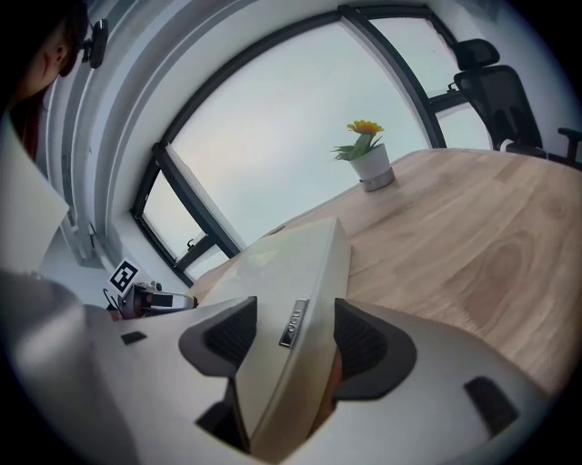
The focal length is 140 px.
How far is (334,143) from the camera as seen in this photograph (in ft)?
2.364

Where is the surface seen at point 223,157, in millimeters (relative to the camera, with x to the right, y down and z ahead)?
(-476, -510, 813)

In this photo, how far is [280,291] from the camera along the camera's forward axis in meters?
0.113

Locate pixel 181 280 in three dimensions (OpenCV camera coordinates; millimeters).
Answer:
(-1310, 566, 1307)

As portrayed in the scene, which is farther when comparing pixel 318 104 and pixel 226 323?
pixel 318 104

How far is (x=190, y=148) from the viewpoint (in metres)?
0.792

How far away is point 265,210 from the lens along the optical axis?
3.120 ft

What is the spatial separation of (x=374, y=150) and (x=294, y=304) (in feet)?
1.196

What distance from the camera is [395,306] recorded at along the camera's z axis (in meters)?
0.100

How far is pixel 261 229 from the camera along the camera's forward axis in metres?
1.024

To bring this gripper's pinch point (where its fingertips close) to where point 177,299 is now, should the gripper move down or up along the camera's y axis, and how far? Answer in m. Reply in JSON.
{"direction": "down", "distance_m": 0.053}

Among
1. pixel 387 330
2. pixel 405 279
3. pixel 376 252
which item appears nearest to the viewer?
pixel 387 330

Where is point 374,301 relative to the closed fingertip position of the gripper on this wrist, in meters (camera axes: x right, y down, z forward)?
(0.088, 0.017, 0.011)

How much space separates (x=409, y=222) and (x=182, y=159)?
4.440 ft

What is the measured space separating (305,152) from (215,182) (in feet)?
2.162

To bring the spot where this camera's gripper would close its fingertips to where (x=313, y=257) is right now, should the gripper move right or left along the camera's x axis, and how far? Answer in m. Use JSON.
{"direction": "right", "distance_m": 0.026}

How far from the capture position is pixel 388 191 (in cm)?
28.6

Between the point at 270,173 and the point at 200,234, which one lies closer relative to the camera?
the point at 270,173

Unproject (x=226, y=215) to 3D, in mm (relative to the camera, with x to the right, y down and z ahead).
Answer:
(-517, -129, 1011)

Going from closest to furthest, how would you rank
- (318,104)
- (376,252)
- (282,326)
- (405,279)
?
(282,326)
(405,279)
(376,252)
(318,104)

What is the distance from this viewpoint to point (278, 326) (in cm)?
9.1

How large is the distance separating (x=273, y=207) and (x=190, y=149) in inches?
30.90

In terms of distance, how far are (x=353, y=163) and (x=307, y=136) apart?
1.806 feet

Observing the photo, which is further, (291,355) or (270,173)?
(270,173)

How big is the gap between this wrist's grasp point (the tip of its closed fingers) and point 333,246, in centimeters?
6.7

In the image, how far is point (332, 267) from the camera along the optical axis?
0.127 meters

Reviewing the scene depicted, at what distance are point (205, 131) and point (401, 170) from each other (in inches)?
45.29
